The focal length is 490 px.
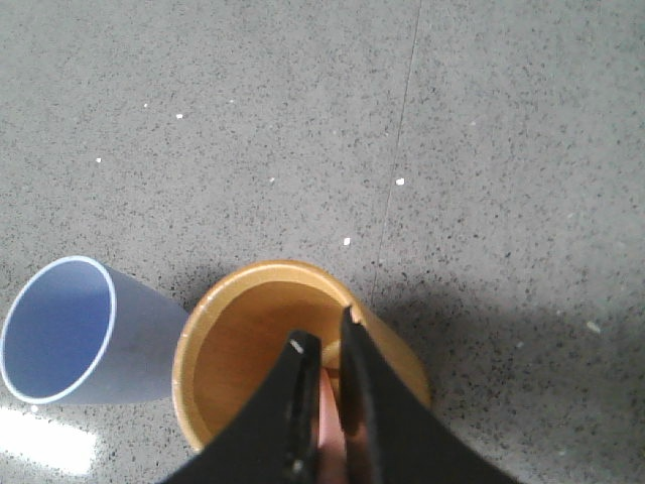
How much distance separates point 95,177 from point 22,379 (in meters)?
0.240

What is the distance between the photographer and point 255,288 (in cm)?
20.9

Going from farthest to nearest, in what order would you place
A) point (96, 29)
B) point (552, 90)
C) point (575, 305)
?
point (96, 29)
point (552, 90)
point (575, 305)

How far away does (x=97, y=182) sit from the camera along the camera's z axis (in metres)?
0.458

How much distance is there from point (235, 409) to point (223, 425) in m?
0.014

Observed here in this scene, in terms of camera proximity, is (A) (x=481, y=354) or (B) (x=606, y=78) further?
(B) (x=606, y=78)

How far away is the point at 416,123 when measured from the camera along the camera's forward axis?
0.357 metres

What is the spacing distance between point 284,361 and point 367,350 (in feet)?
0.055

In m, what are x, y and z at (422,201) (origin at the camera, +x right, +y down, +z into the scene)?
(0.069, -0.020, 0.332)

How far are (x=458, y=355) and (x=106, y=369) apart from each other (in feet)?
0.623

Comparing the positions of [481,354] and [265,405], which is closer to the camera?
[265,405]

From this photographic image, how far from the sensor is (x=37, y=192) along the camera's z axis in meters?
0.484

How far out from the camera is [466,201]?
0.321 meters

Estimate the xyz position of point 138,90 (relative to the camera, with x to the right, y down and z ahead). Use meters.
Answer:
(-0.176, -0.137, 0.488)

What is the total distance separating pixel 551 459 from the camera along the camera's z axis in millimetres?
252

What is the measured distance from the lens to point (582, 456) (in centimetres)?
24.8

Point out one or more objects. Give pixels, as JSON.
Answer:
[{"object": "pink chopstick", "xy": [328, 425]}]

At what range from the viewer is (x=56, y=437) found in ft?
1.202
